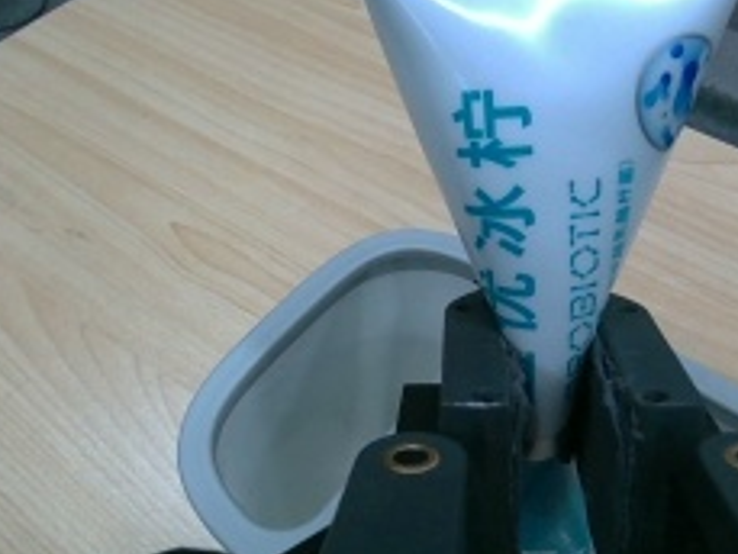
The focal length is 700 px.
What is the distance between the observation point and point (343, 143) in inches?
13.09

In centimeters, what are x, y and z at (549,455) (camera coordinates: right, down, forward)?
(2.5, 2.5, 9.4)

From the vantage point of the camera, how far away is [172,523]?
0.233 metres

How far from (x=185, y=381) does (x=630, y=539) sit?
0.211 m

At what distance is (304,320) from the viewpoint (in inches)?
5.73

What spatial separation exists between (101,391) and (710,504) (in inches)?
9.40

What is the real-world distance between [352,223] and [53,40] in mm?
202

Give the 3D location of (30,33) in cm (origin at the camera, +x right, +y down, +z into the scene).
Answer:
(-17.1, -12.5, 39.4)

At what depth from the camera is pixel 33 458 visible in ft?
0.824

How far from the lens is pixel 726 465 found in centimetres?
6.5

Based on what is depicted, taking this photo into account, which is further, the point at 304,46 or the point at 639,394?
the point at 304,46

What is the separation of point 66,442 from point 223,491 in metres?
0.150

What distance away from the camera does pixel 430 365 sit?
0.595ft

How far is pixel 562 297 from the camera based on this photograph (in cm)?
8.0

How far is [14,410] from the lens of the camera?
0.863 ft

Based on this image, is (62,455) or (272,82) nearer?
(62,455)

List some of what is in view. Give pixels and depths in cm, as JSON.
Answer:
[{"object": "white toothpaste tube", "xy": [555, 95], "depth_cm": 6.4}, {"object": "pale grey cup", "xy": [281, 336], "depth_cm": 14.1}]

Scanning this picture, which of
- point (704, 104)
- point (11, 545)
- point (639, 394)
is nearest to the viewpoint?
point (639, 394)
